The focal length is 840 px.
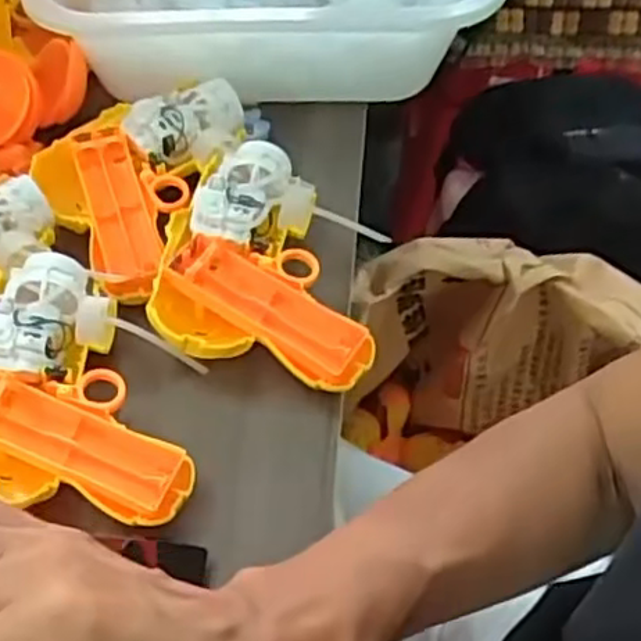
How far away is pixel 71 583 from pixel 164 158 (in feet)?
1.12

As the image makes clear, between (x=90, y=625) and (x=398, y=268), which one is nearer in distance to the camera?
(x=90, y=625)

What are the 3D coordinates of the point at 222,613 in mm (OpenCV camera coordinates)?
(-29, 88, 248)

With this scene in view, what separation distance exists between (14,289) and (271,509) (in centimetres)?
17.7

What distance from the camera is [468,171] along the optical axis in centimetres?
96.5

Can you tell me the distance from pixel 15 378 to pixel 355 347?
0.565 ft

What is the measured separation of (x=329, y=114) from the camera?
1.906ft

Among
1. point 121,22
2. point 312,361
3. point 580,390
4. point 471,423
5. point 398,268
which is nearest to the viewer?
point 580,390

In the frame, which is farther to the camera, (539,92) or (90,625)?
(539,92)

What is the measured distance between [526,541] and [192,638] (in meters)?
0.15

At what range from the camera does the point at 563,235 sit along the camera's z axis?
2.794 ft

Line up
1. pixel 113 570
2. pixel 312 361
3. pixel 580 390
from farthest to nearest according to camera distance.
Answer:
pixel 312 361, pixel 580 390, pixel 113 570

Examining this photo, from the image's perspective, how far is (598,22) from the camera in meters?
1.07

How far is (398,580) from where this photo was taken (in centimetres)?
28.3

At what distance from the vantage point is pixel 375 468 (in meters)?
0.61

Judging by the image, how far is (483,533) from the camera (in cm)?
31.6

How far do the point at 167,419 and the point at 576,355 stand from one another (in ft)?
1.48

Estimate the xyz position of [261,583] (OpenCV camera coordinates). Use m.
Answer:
(-0.019, 0.087, 0.274)

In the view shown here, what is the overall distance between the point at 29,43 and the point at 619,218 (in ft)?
1.92

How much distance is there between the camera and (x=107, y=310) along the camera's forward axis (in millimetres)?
445

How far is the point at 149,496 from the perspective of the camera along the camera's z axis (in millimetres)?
389

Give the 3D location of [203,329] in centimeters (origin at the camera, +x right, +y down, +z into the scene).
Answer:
(-6.5, 0.5, 46.1)
